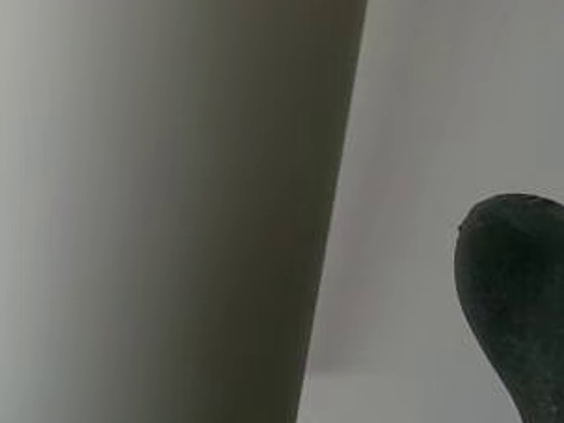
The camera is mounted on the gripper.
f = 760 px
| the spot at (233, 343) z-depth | 6.3 centimeters. |
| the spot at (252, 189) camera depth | 6.1 centimeters. |
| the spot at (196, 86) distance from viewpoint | 5.8 centimeters. |
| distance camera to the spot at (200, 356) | 6.1 centimeters. |
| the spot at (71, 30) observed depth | 5.8 centimeters. |
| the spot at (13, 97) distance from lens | 6.1 centimeters. |
